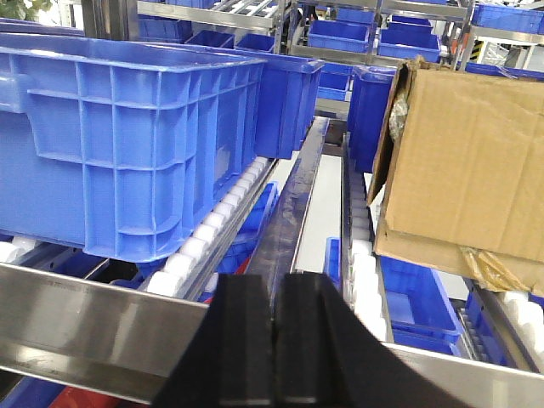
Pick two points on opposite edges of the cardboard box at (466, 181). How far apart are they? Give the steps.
Actual size ≈ 19.5 cm
Edge pixels: (451, 272), (485, 76)
Size in the image = sqrt((485 - 451)^2 + (272 - 76)^2) = 199 px
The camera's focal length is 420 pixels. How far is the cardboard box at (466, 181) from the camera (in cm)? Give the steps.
Distance = focal length * actual size / size in the image = 420 * 19.5 / 199 = 41.2 cm
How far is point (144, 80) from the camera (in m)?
0.317
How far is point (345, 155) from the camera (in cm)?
91.8
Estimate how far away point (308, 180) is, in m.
0.606
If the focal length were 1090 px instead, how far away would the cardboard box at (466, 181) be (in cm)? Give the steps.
Distance = focal length * actual size / size in the image = 1090 * 19.5 / 199 = 106.8 cm
